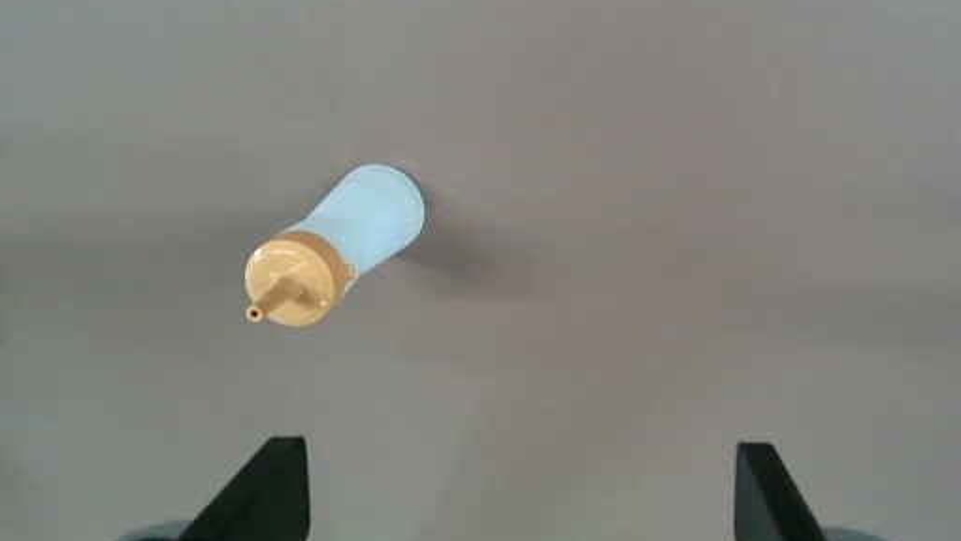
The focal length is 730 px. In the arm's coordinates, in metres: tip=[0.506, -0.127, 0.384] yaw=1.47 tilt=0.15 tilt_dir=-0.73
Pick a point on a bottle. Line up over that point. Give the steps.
Bottle: pixel (340, 247)
Going straight down, the gripper lands at: (603, 147)
Offset right in the picture ~ -0.150 m
Offset up in the picture ~ -0.036 m
Picture right, in the arm's axes = (cos(yaw), sin(yaw)) = (cos(1.47), sin(1.47)) = (0.101, 0.995)
Picture up, in the arm's axes = (-sin(yaw), cos(yaw)) = (-0.995, 0.101)
Move = offset right * picture right + offset up * picture up = -0.150 * (0.101, 0.995) + (-0.036) * (-0.995, 0.101) = (0.021, -0.153) m
Goal = tip + move = (0.506, -0.127) + (0.021, -0.153) = (0.527, -0.280) m
Distance to move = sqrt(0.021**2 + (-0.153)**2) = 0.154 m
Lined up already (within 0.02 m)? 0.154 >= 0.02, so no
